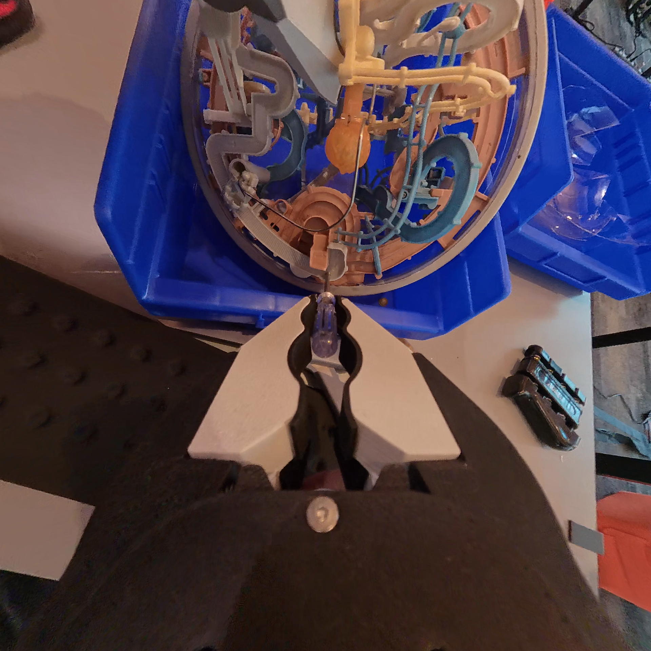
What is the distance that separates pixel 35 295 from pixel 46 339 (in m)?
0.028

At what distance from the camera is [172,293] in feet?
0.493

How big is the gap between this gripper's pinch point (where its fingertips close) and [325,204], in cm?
6.6

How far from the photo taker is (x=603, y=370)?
61.84 inches

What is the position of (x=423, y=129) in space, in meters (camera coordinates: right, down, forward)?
(0.049, -0.098, 0.136)

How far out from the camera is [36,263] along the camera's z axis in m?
0.176

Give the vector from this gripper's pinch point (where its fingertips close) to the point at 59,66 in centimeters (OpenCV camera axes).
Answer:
(-20.8, -18.7, 6.1)

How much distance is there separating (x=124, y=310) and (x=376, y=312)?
0.166 m

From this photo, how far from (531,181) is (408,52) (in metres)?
0.217

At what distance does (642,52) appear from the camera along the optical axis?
10.907 ft

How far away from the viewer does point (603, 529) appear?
1102 millimetres

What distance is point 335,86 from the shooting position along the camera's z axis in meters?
0.128

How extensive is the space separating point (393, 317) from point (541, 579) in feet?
0.526

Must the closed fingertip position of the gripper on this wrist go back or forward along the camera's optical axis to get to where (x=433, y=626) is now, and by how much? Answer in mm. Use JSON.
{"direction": "back", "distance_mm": 114}

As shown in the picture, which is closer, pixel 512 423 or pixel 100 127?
pixel 100 127

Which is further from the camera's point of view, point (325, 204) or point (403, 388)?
point (325, 204)

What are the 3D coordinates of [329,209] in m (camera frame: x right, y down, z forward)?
(0.002, -0.074, 0.174)

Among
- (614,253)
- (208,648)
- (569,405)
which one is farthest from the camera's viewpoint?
(614,253)

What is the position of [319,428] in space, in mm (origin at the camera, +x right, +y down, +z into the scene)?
(-4, 72, 191)

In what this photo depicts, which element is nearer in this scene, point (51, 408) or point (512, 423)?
point (51, 408)

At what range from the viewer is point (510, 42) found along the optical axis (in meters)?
0.147

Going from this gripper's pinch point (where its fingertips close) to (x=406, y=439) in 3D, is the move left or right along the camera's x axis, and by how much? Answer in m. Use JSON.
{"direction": "right", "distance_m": 0.019}

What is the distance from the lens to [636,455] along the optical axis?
57.89 inches

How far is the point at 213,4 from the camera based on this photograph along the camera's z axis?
0.091 meters

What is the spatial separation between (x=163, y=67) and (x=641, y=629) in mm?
2336

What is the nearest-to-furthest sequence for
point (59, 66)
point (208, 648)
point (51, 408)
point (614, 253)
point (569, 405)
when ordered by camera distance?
point (208, 648) < point (51, 408) < point (59, 66) < point (569, 405) < point (614, 253)

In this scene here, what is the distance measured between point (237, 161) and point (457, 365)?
25.1cm
